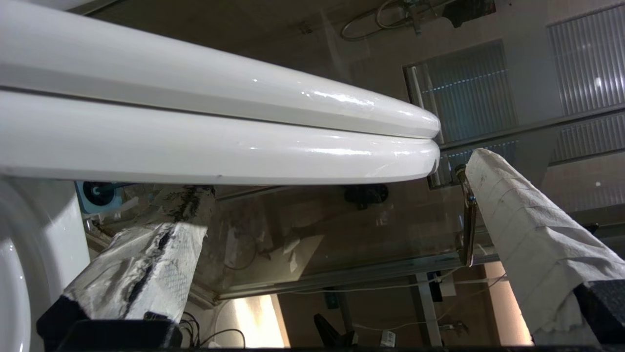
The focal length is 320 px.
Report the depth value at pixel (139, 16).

72 cm.

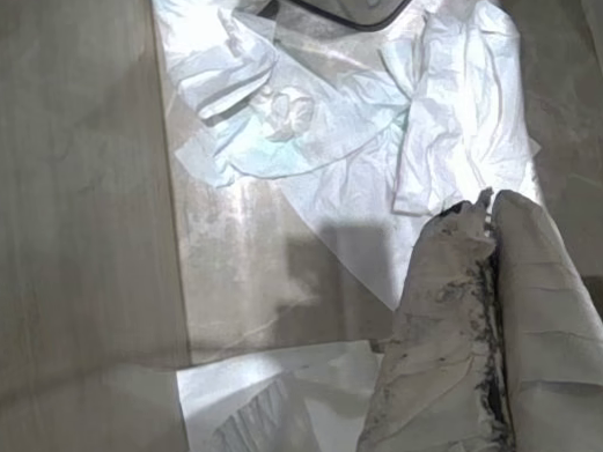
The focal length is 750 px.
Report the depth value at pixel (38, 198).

44 cm.

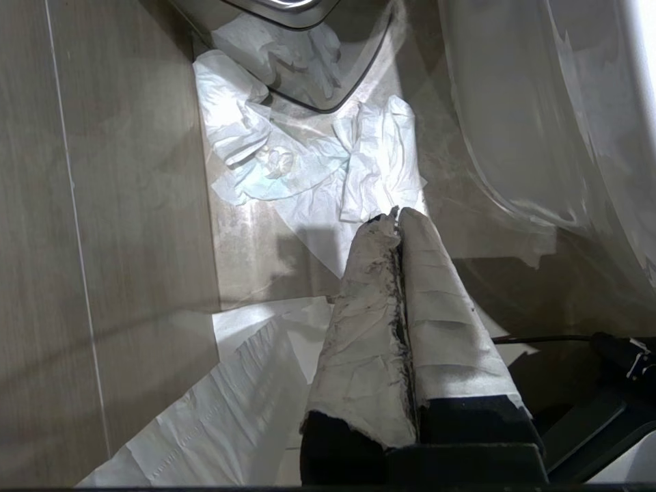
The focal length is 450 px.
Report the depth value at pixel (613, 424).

37 cm.

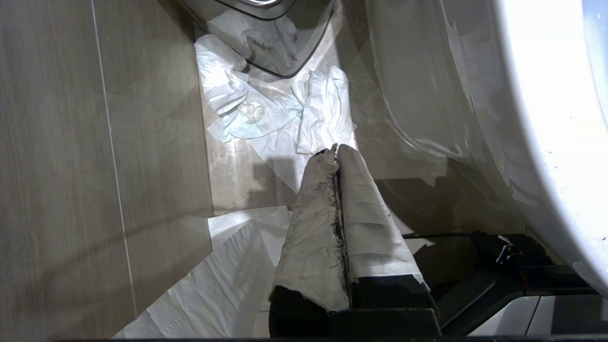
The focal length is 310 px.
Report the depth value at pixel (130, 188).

36 cm.

